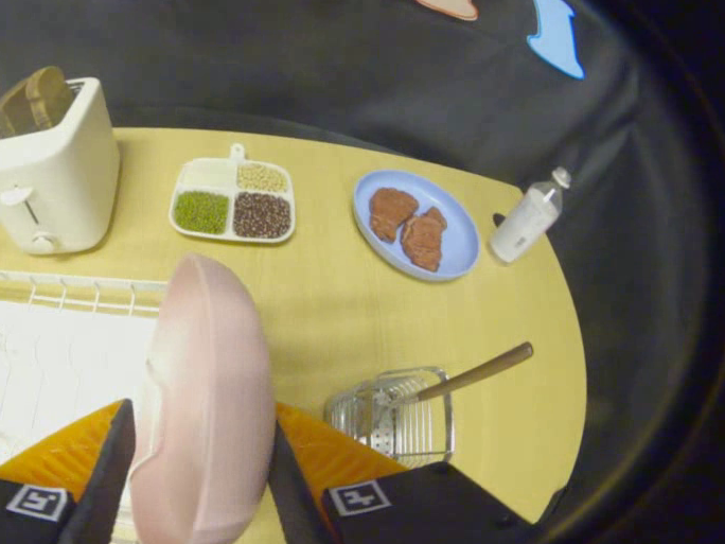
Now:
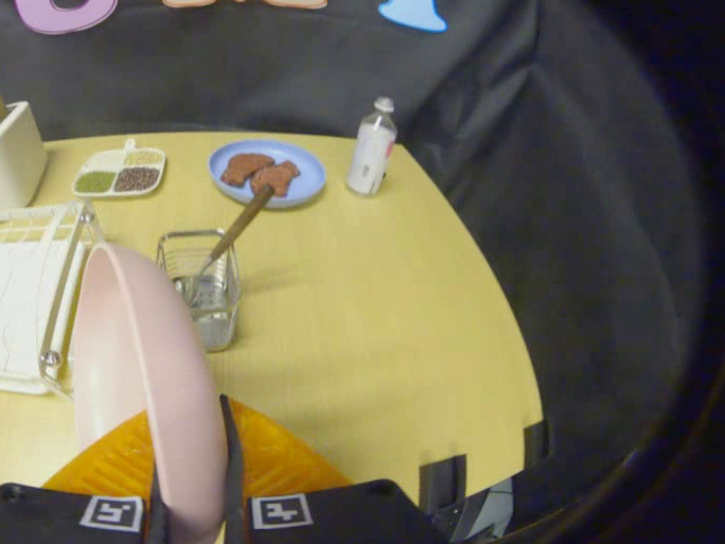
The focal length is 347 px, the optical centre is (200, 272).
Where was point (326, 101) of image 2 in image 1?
[458, 125]
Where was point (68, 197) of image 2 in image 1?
[165, 232]
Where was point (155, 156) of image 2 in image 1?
[277, 177]
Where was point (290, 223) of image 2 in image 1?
[444, 302]
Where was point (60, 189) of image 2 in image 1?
[150, 212]
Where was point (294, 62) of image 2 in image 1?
[432, 73]
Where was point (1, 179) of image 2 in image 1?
[66, 203]
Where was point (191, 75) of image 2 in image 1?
[309, 66]
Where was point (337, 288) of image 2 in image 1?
[481, 392]
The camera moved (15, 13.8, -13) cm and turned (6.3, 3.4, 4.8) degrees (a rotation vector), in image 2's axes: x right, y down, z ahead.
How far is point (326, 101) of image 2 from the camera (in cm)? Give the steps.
Match in image 1: (458, 125)
Lens distortion: too large to triangulate
Depth by eye: about 66.6 cm
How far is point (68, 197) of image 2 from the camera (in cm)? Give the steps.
Match in image 1: (165, 232)
Lens distortion: too large to triangulate
Depth by eye: about 54.9 cm
